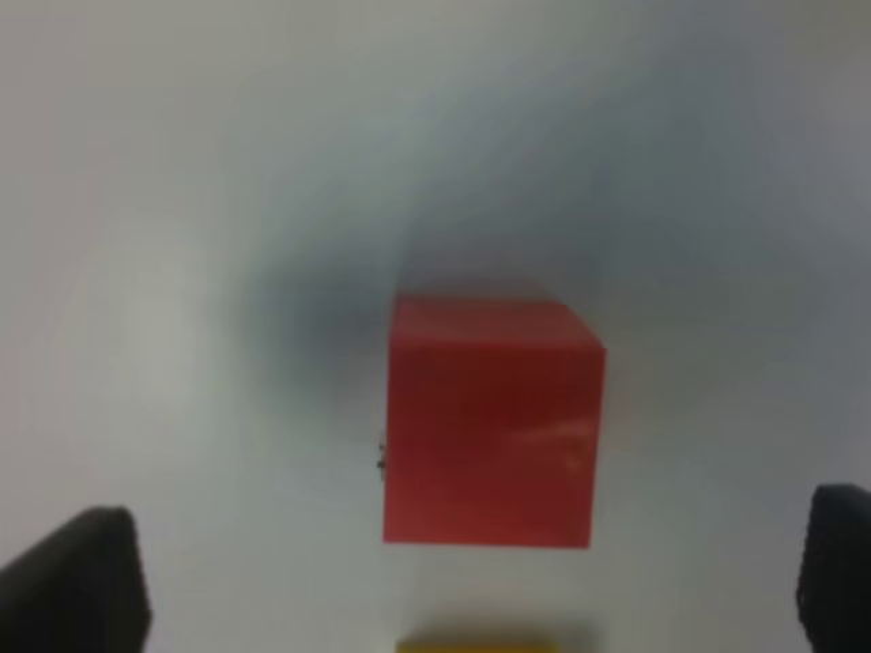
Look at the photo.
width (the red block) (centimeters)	3.9
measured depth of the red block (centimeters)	15.3
